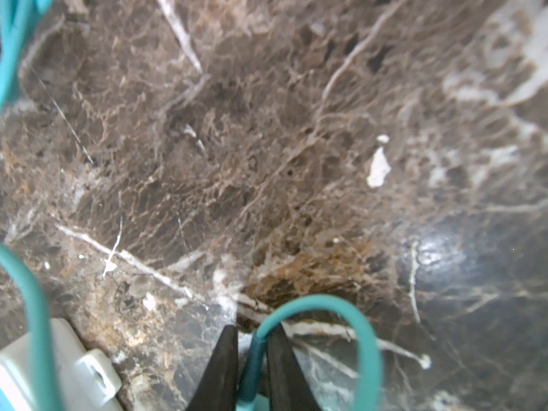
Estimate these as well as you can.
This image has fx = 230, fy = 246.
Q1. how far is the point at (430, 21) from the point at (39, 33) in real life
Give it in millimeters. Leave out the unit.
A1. 144

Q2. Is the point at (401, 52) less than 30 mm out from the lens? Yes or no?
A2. no

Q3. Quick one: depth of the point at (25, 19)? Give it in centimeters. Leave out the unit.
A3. 8.7

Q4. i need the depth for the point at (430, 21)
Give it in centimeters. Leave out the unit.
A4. 6.6

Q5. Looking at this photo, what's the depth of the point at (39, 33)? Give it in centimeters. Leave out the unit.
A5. 8.8

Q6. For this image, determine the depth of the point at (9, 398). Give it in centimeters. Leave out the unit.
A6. 9.8

